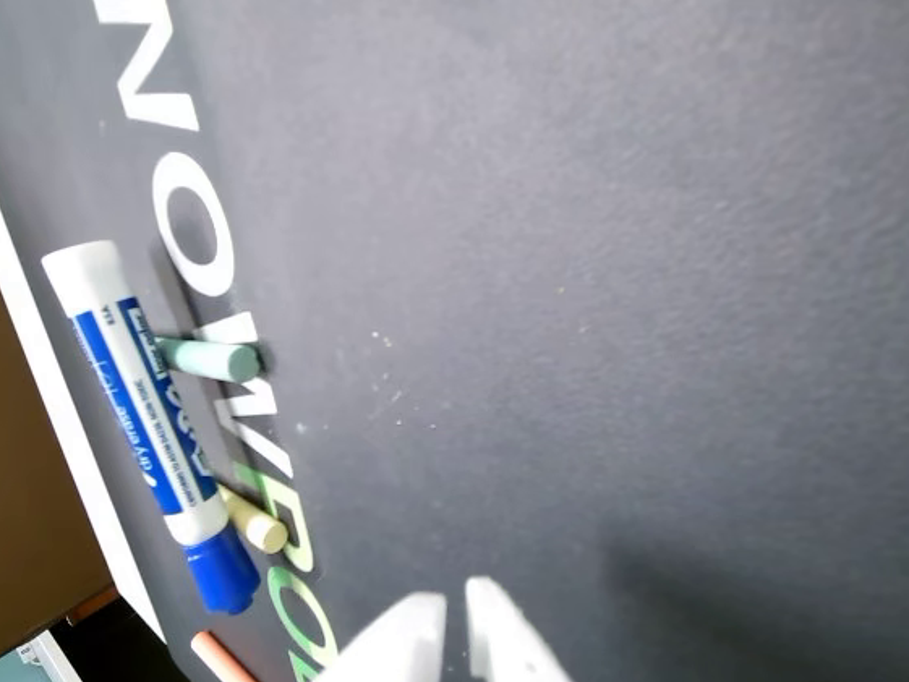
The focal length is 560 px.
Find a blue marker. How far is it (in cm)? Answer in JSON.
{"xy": [146, 415], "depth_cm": 16.1}
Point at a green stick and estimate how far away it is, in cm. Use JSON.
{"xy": [217, 360], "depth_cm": 14.8}
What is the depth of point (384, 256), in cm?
10.6
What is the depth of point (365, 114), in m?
0.10
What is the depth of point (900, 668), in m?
0.07
